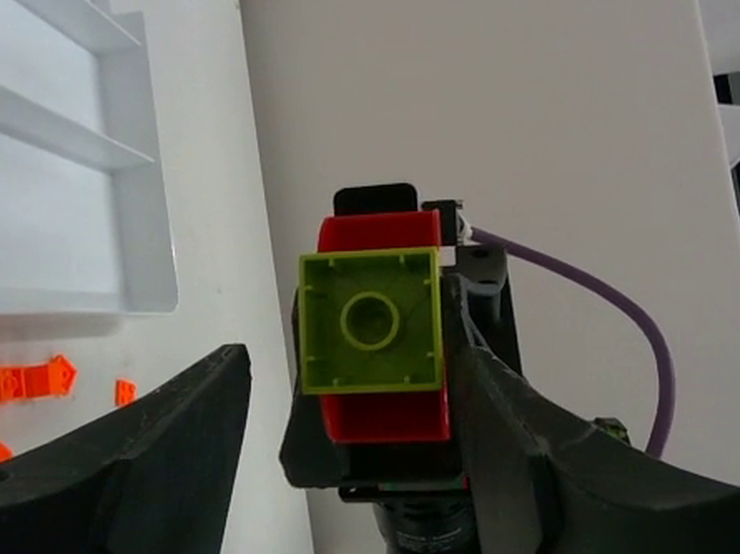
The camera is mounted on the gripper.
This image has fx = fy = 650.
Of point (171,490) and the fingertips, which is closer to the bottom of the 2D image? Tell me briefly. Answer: Point (171,490) is nearer the bottom of the 2D image than the fingertips.
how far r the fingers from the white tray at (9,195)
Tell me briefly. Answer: Around 26.1cm, I'd say.
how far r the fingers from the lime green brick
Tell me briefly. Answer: Around 1.0cm, I'd say.
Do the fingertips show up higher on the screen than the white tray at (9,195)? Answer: No.
